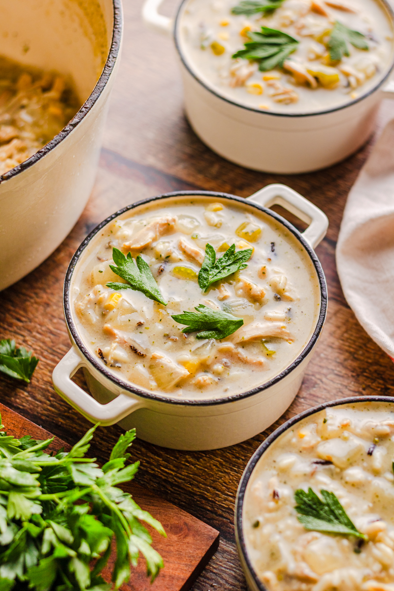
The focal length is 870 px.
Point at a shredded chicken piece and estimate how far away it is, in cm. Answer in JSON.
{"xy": [261, 332], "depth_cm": 45.2}
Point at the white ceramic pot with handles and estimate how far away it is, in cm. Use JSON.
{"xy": [192, 413], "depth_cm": 42.8}
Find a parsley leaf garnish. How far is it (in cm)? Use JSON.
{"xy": [208, 322], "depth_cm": 45.2}
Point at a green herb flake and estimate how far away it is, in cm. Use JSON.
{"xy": [324, 513], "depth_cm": 40.3}
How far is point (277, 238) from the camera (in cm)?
49.2
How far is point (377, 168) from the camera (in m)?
0.569
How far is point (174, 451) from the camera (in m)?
0.481
